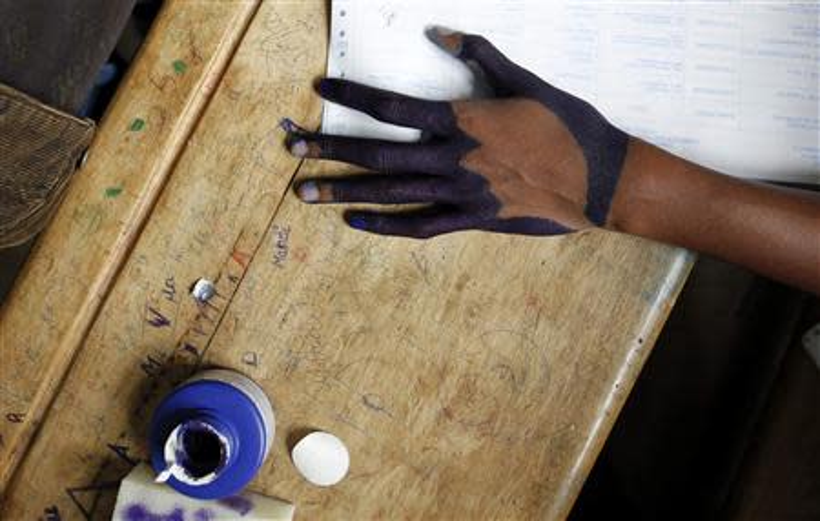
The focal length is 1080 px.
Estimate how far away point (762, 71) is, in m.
0.595
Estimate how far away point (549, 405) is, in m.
0.597
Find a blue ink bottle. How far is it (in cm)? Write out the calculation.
Pixel: (212, 434)
Edge pixels: (172, 487), (252, 381)
Size in the image = sqrt((252 - 172)^2 + (487 - 381)^2) = 133 px
True size: about 7.0 cm
Distance from the camera = focal length * true size / size in the image = 1080 * 7.0 / 133 = 56.8 cm
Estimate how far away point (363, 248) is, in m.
0.596
